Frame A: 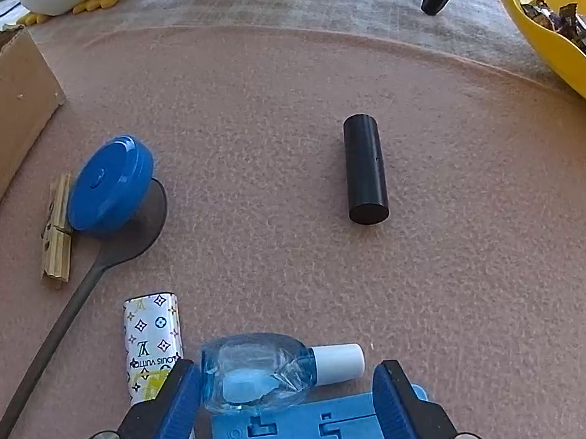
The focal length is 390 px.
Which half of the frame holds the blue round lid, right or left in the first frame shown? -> left
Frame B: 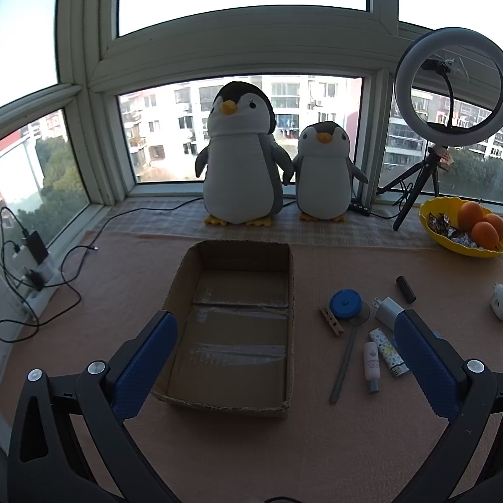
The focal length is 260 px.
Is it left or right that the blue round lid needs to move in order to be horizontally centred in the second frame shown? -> left
